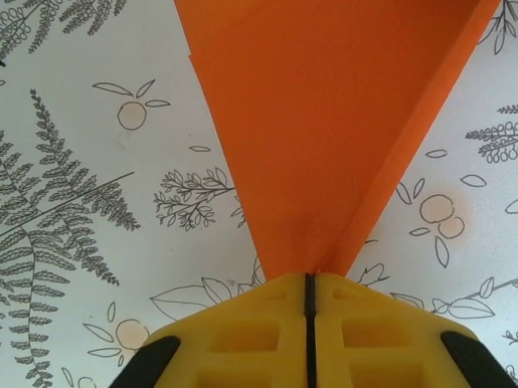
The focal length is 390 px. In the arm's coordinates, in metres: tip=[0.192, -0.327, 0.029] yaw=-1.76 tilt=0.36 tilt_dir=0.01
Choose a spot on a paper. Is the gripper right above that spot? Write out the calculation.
Paper: at (320, 76)
Where the gripper would land: (312, 276)
Gap right in the image ~ 0.003 m
Gap up in the image ~ 0.052 m
Image right, in the arm's axes = (cos(yaw), sin(yaw)) = (cos(-1.76), sin(-1.76)) = (-0.188, -0.982)
Image up, in the arm's axes = (-sin(yaw), cos(yaw)) = (0.982, -0.188)
Move = gap right * image right + gap up * image up = 0.003 * (-0.188, -0.982) + 0.052 * (0.982, -0.188) = (0.050, -0.013) m
New position = tip + move = (0.192, -0.327) + (0.050, -0.013) = (0.242, -0.340) m
Length of the move = sqrt(0.050**2 + (-0.013)**2) = 0.052 m
Lined up (within 0.02 m)? 0.052 >= 0.02, so no
